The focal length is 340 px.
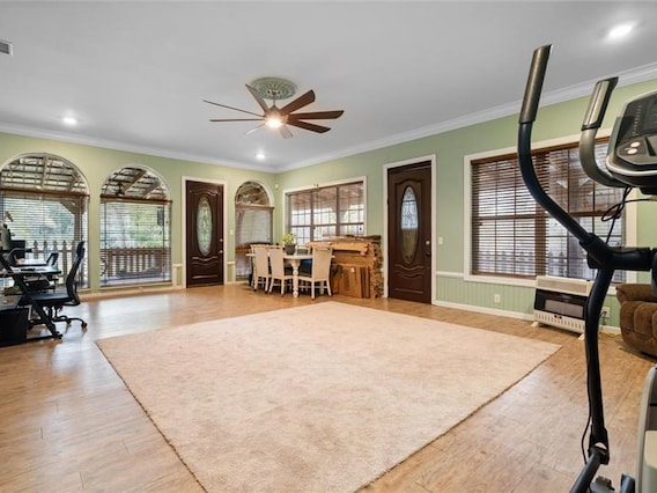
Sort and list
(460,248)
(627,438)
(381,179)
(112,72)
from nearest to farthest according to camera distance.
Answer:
(627,438) < (112,72) < (460,248) < (381,179)

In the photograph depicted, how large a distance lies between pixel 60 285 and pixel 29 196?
1527mm

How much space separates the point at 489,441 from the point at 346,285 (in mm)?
4527

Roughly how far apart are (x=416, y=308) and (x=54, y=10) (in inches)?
200

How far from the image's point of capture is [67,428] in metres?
1.84

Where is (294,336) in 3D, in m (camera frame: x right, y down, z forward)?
(-0.36, 0.94, 3.59)

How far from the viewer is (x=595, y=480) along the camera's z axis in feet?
4.27

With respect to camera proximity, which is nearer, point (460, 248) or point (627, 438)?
point (627, 438)

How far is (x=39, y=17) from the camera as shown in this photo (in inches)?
107

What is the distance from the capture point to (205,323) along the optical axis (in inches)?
161

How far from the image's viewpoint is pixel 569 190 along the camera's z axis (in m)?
4.16

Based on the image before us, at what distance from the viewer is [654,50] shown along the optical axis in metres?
3.32

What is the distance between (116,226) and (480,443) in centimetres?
681

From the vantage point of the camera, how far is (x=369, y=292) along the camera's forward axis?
235 inches

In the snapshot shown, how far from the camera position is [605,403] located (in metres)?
2.21

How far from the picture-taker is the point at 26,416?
77.4 inches

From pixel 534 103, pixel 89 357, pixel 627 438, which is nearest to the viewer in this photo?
pixel 534 103

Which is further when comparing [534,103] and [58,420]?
[58,420]

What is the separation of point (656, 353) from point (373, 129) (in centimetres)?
432

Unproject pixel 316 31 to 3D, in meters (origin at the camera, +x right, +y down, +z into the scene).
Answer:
(-0.11, -1.83, 2.92)

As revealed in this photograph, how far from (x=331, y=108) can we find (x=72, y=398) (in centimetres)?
412

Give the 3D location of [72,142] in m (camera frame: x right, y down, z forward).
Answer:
(-4.38, -1.77, 5.74)

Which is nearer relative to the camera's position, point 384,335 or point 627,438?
point 627,438
